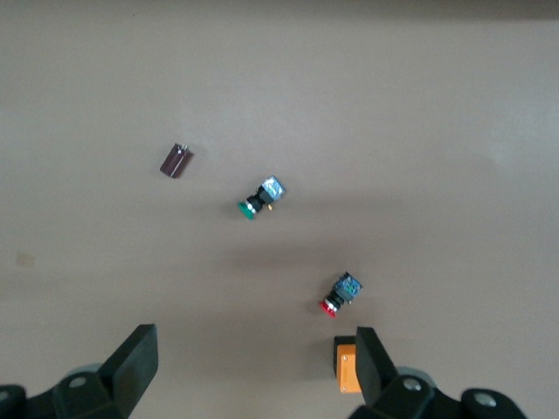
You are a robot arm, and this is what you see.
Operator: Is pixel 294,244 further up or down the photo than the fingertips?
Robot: Up.
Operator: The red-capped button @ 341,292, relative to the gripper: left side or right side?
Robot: right
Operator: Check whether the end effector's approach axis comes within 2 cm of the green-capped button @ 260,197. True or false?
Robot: False.
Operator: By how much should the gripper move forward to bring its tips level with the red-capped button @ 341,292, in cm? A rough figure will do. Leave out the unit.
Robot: 41
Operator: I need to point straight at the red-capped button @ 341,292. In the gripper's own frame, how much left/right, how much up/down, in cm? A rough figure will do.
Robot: right: 12, then down: 13
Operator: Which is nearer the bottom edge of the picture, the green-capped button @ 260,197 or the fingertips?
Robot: The fingertips.
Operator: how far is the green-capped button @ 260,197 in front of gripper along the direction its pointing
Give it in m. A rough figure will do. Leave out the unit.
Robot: 0.40
